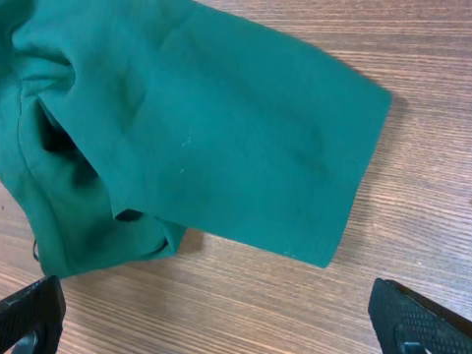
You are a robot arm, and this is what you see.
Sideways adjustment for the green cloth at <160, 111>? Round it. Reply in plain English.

The off-center distance of the green cloth at <160, 111> from the gripper centerline is 5cm to the left.

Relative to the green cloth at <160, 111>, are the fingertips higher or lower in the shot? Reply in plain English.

The fingertips are lower in the shot.

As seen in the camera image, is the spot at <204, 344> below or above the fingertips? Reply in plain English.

In the camera image, the spot at <204, 344> is below the fingertips.

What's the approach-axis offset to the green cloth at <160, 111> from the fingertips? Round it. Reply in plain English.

Moving straight along its axis, the tool tip reaches the level of the green cloth at <160, 111> after 20cm.

